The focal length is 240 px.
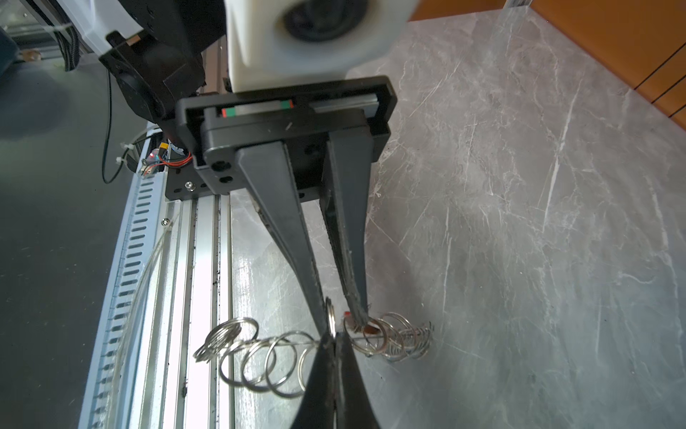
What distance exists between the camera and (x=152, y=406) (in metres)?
0.222

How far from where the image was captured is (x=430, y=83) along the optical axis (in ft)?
1.444

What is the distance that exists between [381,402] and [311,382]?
20.1 cm

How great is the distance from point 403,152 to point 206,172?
29.9 centimetres

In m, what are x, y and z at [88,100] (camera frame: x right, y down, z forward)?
(-0.434, -0.173, 0.423)

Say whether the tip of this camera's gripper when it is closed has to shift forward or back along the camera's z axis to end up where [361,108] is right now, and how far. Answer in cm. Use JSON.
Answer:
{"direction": "forward", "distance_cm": 2.5}

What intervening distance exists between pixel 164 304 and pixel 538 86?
654 mm

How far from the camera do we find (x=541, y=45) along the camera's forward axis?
496 millimetres

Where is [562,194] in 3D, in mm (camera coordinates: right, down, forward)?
(308, -15, 325)

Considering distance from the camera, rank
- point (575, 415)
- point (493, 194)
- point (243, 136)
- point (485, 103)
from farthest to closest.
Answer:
point (485, 103) → point (493, 194) → point (575, 415) → point (243, 136)

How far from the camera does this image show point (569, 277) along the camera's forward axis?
0.895 ft

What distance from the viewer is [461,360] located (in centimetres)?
23.5

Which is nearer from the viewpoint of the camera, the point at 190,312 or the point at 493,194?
the point at 190,312

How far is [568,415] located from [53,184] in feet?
2.136

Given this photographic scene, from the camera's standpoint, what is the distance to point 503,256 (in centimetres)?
28.5

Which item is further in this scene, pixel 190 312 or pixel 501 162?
pixel 501 162

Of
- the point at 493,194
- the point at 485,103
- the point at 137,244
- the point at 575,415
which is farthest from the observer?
the point at 485,103

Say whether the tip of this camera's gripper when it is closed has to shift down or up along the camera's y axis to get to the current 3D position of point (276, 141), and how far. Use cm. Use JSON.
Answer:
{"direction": "up", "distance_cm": 7.5}

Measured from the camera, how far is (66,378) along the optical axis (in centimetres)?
23.2

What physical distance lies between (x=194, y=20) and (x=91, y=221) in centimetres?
30.7

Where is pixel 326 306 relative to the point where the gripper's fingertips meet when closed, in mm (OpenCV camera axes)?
(-3, -10, 11)

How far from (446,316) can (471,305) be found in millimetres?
31

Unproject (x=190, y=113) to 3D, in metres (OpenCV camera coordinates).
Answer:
(-0.060, -0.036, 0.100)

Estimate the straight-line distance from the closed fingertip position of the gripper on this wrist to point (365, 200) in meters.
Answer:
0.056

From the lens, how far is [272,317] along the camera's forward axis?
25.6 cm

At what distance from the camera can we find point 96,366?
0.236 m

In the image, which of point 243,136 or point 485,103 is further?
point 485,103
